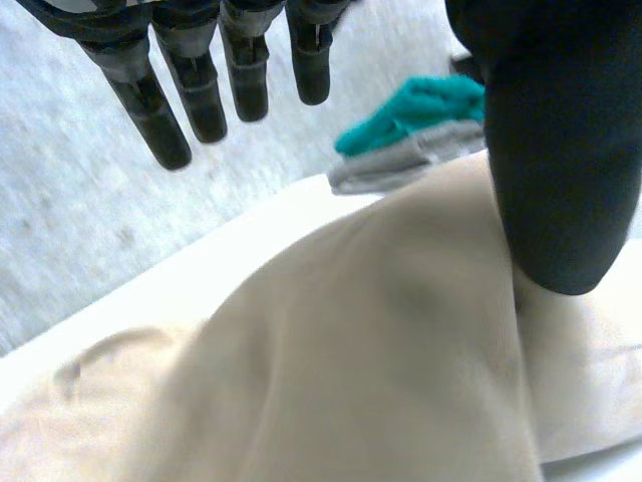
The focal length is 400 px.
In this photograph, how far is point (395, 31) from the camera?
4.158 ft

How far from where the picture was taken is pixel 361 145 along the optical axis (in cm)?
63.4

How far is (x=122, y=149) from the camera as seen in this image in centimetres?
65.5

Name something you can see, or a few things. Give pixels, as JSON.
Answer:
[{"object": "tan cloth", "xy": [381, 351]}]

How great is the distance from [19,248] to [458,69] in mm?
1620

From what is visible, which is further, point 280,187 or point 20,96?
point 280,187

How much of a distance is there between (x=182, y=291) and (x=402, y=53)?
113.9 centimetres

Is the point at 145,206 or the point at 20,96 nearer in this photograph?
the point at 20,96

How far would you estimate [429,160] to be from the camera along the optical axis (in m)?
0.536

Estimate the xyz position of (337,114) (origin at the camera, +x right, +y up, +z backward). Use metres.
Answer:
(0.042, 0.347, -1.055)

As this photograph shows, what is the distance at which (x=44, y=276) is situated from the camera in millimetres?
572

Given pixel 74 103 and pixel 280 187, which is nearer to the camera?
pixel 74 103

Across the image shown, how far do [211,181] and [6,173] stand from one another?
1.056ft

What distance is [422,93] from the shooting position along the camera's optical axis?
21.08 inches

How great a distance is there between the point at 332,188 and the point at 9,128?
48.1 cm

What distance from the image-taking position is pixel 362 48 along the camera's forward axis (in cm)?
114.1

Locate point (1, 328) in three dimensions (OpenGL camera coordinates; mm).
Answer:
(-440, -116, -536)

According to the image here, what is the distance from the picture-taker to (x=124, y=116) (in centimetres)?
65.6
